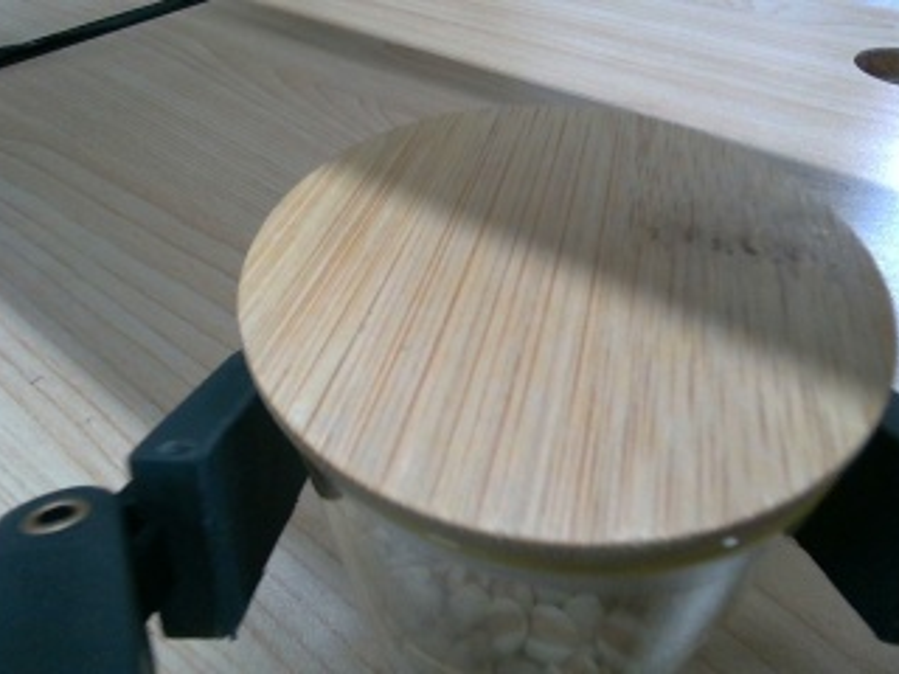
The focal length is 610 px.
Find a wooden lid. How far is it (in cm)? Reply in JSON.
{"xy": [568, 324], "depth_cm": 5.5}
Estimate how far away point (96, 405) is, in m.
0.155
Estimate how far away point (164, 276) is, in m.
0.190
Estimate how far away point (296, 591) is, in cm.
12.1
